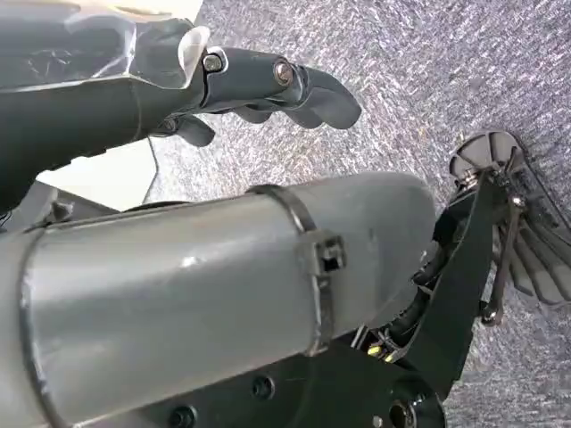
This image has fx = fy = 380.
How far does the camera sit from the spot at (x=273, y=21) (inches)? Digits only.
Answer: 40.5
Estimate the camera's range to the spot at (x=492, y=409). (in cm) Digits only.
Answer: 65.7
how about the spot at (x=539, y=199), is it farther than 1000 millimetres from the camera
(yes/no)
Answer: no
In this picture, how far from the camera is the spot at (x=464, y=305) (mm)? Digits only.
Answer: 345
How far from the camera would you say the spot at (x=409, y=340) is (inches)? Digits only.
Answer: 11.6
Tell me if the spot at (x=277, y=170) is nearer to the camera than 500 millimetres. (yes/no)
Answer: no
